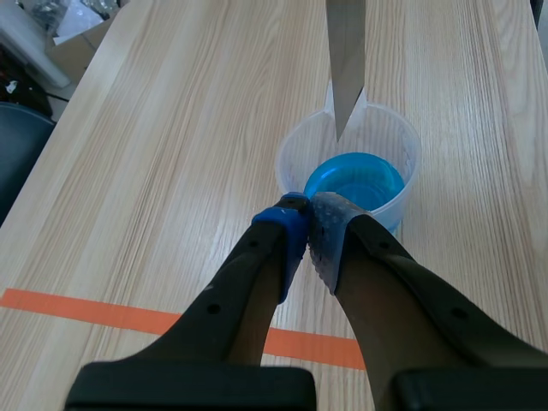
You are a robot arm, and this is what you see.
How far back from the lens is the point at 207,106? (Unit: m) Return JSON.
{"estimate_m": 0.419}
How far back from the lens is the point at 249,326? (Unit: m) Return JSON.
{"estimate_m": 0.073}
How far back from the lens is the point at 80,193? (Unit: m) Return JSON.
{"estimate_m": 0.415}
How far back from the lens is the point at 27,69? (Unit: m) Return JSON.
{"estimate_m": 2.002}
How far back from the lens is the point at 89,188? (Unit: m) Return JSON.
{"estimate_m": 0.413}
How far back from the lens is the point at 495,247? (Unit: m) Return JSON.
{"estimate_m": 0.251}
